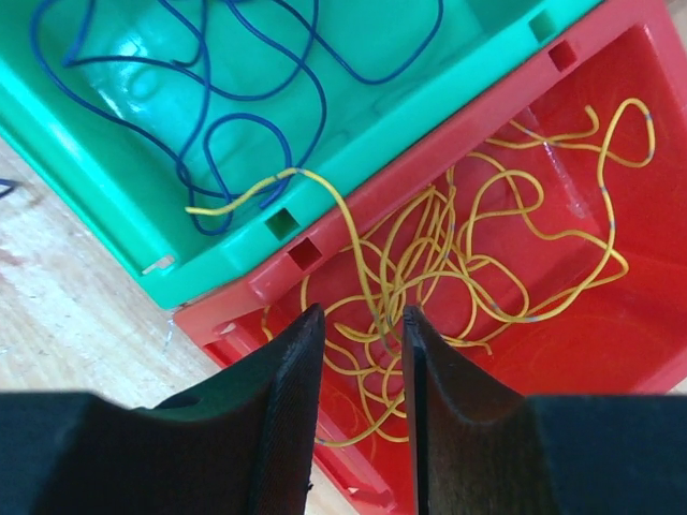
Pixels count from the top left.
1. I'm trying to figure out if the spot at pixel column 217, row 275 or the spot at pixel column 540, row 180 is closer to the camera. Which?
The spot at pixel column 217, row 275
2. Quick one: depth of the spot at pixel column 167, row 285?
About 151 millimetres
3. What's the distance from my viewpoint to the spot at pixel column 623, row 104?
About 142 millimetres
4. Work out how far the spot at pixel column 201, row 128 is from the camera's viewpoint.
About 186 millimetres
